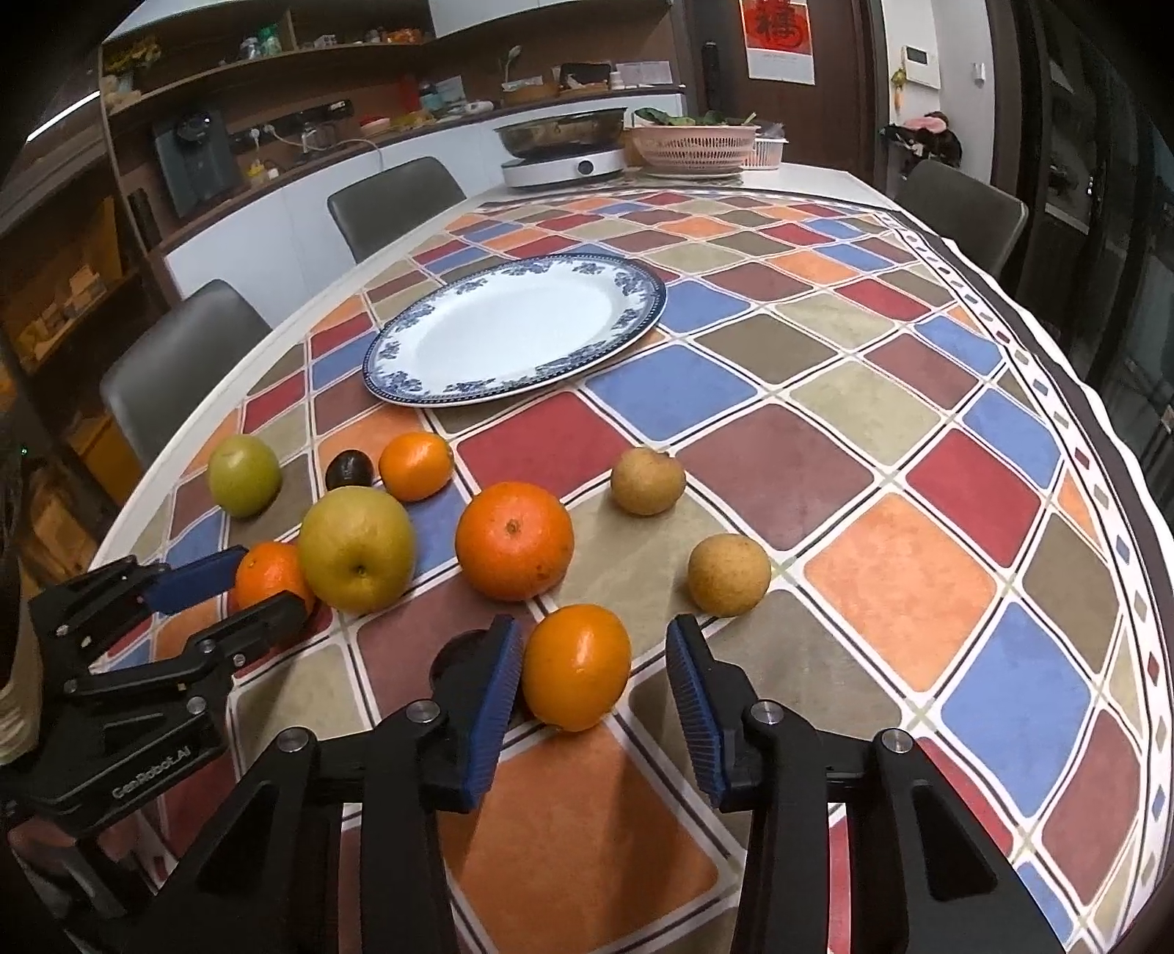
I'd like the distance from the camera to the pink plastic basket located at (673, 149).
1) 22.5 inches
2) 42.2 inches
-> 1) 22.5 inches
